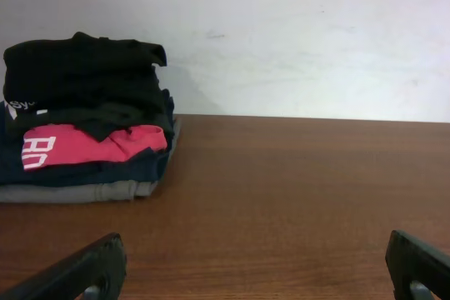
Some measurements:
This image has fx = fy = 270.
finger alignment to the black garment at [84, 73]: 223 millimetres to the left; 9 millimetres up
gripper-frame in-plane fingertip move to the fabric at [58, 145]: 248 millimetres to the left; 69 millimetres down
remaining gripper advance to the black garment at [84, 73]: 282 millimetres
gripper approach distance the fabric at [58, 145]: 232 millimetres
